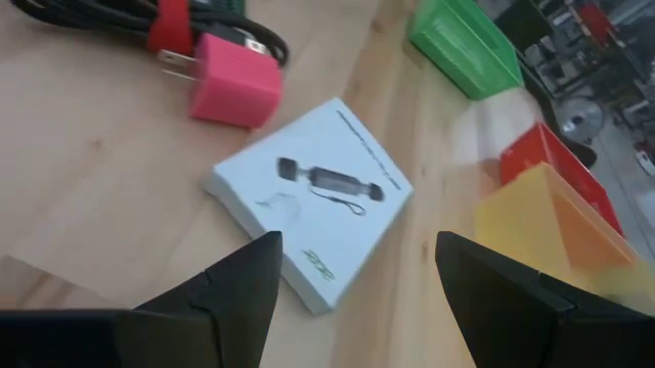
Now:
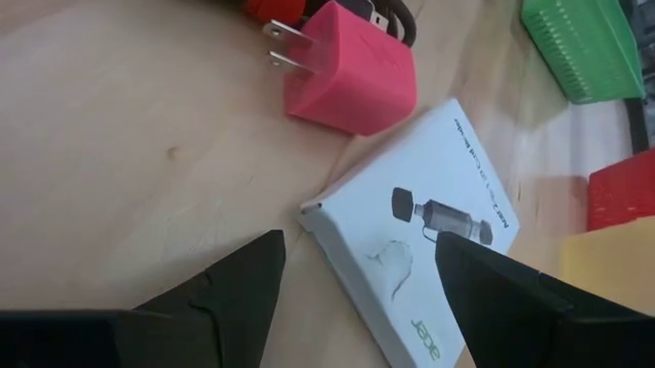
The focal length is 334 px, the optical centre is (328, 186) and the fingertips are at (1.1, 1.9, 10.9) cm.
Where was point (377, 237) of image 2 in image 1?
[265, 190]
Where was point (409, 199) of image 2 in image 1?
[294, 166]
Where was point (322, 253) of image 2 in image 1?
[225, 209]
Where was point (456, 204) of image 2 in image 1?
[343, 171]
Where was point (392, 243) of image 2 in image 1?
[280, 195]
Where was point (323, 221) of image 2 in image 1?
[218, 181]
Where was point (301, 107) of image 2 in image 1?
[195, 109]
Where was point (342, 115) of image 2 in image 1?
[228, 111]
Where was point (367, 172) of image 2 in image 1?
[253, 149]
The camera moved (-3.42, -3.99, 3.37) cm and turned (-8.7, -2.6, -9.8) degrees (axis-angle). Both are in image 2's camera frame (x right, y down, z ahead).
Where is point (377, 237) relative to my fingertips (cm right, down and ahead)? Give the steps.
In image 1: (265, 190)
Lens distortion: small
Without the rotation = (265, 190) rotated by (8.7, 2.6, 9.8) degrees = (284, 130)
Shift in y = 130 - 237 = -107 px
Pixels from centre = 130 - 186 = -56 px
Depth = (focal length * move down - pixels from centre * move ahead) / shift = (334 * (-3.99) - (-56) * 3.37) / (-107) = (-1332.66 - (-188.72)) / (-107) = -1143.94 / (-107) = 10.7 cm
Right of the camera = (x - centre x) * depth / focal length = (377 - 328) * 10.7 / 334 = 1.6 cm
Down from the camera = (y - centre y) * depth / focal length = (237 - 186) * 10.7 / 334 = 1.6 cm
From the fingertips = (right, down, depth) - fingertips = (1.6, 1.6, 10.7) - (1.1, 1.9, 10.9) = (0.5, -0.3, -0.2) cm
Between the fingers? yes
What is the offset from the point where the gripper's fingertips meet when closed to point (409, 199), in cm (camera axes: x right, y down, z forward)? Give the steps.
In image 1: (294, 166)
Lens distortion: small
Without the rotation = (294, 166) rotated by (8.7, 2.6, 9.8) degrees = (317, 110)
Shift in x = 317 - 409 = -92 px
Pixels from centre = 317 - 328 = -11 px
Depth = (focal length * move right - pixels from centre * move ahead) / shift = (334 * (-3.42) - (-11) * 3.37) / (-92) = (-1142.28 - (-37.07)) / (-92) = -1105.21 / (-92) = 12.0 cm
Right of the camera = (x - centre x) * depth / focal length = (409 - 328) * 12.0 / 334 = 2.9 cm
Down from the camera = (y - centre y) * depth / focal length = (199 - 186) * 12.0 / 334 = 0.5 cm
From the fingertips = (right, down, depth) - fingertips = (2.9, 0.5, 12.0) - (1.1, 1.9, 10.9) = (1.8, -1.4, 1.1) cm
Between the fingers? maybe
